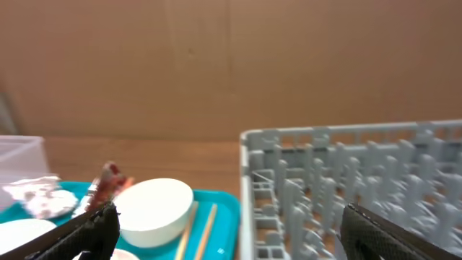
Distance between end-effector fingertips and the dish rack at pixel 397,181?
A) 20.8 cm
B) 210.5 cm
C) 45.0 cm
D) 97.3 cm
C) 45.0 cm
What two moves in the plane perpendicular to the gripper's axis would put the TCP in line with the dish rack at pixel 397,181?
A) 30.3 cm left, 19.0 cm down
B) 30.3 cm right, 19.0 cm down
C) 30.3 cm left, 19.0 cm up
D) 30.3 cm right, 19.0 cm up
B) 30.3 cm right, 19.0 cm down
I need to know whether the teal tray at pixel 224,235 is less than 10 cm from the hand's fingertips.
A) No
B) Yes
A) No
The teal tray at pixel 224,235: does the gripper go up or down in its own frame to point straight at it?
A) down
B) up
A) down
